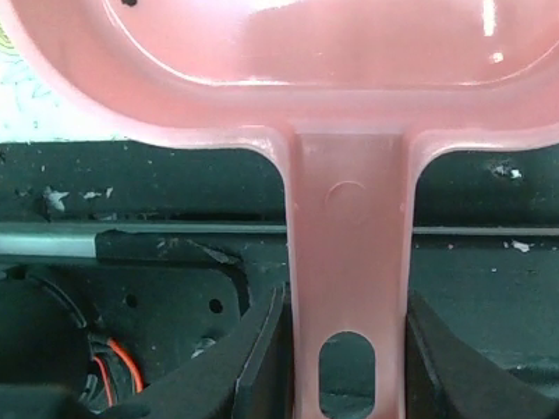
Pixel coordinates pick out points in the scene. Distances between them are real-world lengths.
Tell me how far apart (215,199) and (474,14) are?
0.151 metres

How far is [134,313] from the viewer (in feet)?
0.867

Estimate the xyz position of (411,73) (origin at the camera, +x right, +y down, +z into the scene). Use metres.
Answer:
(0.030, -0.030, 0.131)

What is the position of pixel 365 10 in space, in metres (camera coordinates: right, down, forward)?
(0.019, -0.044, 0.132)

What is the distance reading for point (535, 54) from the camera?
125 mm

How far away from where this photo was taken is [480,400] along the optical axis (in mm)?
74

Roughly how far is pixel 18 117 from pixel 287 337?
0.201 metres

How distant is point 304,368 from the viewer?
12.8cm

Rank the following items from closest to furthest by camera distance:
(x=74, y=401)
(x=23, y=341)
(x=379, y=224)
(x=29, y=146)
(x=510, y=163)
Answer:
(x=74, y=401) < (x=379, y=224) < (x=510, y=163) < (x=23, y=341) < (x=29, y=146)

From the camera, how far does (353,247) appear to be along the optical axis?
11.9 centimetres

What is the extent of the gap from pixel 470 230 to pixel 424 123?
0.336ft

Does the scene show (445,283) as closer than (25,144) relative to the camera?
Yes

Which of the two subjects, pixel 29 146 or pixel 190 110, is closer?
pixel 190 110

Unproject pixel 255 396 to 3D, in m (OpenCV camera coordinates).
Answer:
(-0.003, 0.026, 0.083)

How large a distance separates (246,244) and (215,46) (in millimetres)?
108

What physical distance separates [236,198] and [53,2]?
130 millimetres

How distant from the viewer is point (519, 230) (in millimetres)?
198

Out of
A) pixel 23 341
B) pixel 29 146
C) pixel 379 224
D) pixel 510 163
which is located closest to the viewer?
pixel 379 224

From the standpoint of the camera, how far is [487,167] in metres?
0.203

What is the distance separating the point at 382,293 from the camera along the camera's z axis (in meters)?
0.121

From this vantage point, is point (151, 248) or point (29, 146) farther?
point (29, 146)

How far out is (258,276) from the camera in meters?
0.239

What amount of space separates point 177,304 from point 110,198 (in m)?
0.062
